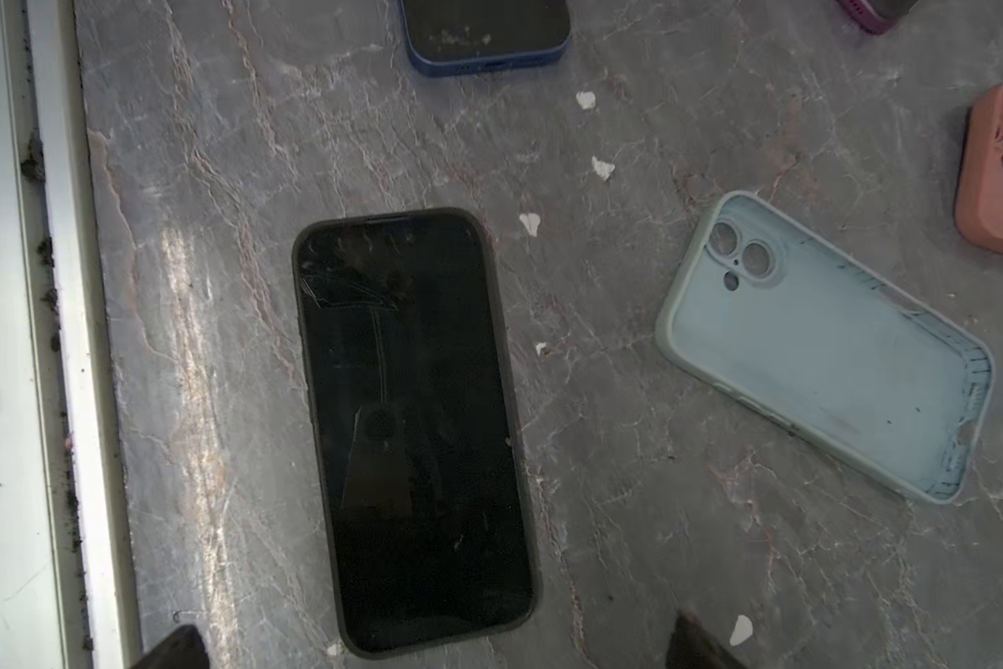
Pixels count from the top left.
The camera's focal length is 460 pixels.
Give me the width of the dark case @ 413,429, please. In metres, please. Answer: Looks like 0.075 metres.
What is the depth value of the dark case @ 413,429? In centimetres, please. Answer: That's 17.5 centimetres.
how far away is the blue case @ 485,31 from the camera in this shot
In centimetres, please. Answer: About 19.2 centimetres.
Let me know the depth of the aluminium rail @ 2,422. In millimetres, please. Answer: I'd estimate 160 millimetres.
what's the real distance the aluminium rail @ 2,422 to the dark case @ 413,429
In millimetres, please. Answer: 143 millimetres
